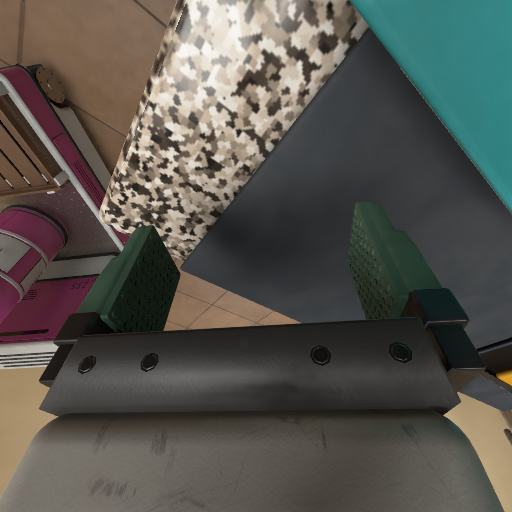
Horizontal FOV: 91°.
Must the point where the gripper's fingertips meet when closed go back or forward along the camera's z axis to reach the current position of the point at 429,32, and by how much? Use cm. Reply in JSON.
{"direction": "back", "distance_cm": 5.8}

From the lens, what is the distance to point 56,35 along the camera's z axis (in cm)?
82.2

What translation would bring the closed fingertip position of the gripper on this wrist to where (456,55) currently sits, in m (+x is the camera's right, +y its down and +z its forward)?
(0.061, -0.054, -0.055)

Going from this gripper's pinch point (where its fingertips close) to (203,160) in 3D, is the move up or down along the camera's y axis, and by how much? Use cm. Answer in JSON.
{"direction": "up", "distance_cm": 5.0}

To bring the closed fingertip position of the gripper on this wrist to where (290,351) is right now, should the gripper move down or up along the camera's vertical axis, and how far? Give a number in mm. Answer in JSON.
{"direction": "down", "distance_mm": 30}

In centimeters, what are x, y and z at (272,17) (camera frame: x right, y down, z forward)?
(0.7, -10.0, 10.6)

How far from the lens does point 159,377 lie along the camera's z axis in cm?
6.2

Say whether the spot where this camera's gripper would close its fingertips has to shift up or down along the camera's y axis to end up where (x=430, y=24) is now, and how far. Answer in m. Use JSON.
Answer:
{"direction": "up", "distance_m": 0.059}

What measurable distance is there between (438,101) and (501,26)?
2.1cm

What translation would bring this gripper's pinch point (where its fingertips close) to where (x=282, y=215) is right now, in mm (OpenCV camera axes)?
(18, -20, 38)

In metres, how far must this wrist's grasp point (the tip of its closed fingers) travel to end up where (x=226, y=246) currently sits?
0.06

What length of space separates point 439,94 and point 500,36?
0.058ft

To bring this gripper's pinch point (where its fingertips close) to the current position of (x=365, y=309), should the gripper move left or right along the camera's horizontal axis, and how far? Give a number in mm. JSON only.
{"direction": "right", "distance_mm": 48}

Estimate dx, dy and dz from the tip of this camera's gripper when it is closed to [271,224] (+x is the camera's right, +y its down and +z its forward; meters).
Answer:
(0.011, -0.015, 0.043)

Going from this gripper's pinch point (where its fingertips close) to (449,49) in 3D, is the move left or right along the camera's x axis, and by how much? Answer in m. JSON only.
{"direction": "right", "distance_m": 0.058}

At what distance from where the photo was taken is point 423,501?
0.04 m

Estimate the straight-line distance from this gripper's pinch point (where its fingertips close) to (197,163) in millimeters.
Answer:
63

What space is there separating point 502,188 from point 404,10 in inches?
3.32

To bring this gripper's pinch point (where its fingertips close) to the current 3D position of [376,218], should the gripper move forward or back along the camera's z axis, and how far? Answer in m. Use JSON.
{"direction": "back", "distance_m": 0.031}

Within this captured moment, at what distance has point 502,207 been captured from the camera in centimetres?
16.4
